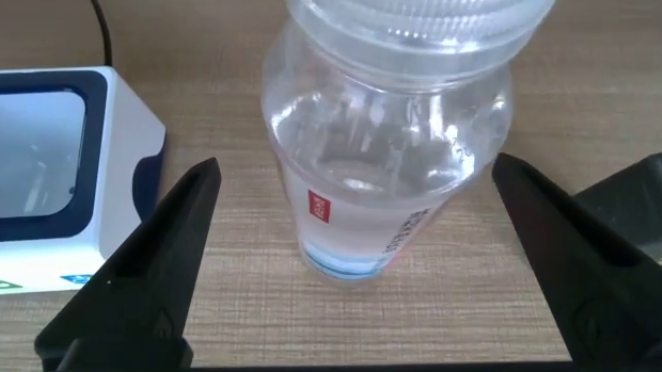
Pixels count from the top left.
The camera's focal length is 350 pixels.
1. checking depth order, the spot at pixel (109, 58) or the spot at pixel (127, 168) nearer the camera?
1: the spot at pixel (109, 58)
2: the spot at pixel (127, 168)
2: the spot at pixel (127, 168)
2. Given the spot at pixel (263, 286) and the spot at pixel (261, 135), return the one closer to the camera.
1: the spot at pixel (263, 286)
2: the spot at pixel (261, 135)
1: the spot at pixel (263, 286)
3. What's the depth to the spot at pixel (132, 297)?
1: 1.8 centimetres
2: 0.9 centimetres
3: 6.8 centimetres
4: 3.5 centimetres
3: 6.8 centimetres
